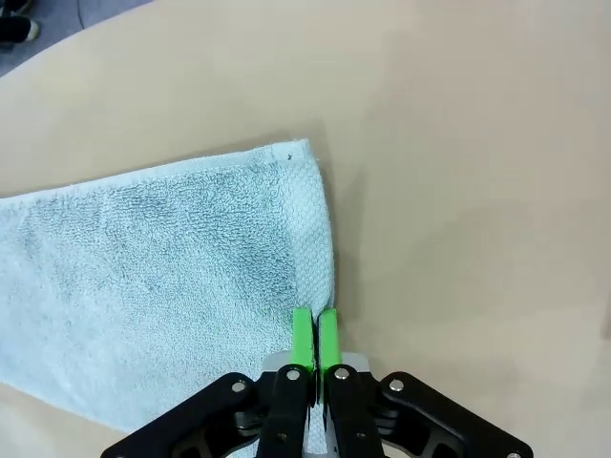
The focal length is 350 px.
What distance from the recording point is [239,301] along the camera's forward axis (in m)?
0.16

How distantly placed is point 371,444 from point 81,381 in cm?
23.6

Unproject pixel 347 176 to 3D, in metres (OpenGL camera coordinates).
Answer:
(0.017, 0.026, -0.144)

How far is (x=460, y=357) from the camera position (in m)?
0.15

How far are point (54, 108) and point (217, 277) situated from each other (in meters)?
0.15

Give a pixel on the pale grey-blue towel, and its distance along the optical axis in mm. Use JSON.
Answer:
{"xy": [153, 259], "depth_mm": 168}

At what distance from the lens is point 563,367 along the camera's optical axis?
142 millimetres

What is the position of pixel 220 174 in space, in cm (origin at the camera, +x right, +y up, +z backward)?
(-3.9, 2.8, -15.0)

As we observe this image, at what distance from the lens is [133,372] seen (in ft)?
0.63

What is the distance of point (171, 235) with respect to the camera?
0.531 feet

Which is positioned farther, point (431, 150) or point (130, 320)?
point (130, 320)

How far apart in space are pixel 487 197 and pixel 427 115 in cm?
4.3

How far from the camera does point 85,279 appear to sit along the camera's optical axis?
0.18 metres

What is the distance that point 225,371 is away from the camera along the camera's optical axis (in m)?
0.17

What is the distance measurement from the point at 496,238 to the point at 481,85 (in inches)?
2.64

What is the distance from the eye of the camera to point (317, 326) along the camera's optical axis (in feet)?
0.47

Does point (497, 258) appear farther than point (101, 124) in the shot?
No
